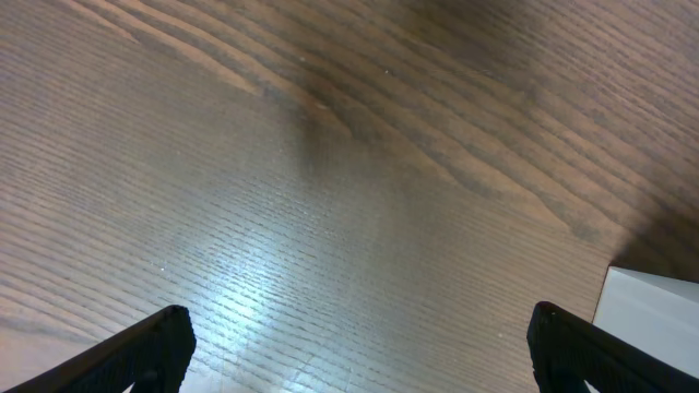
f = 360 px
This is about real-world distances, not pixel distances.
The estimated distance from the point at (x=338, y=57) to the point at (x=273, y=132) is 6.0 cm.
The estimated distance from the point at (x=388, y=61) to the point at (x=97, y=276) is 22.4 cm.
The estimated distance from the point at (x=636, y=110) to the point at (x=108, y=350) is 30.0 cm.
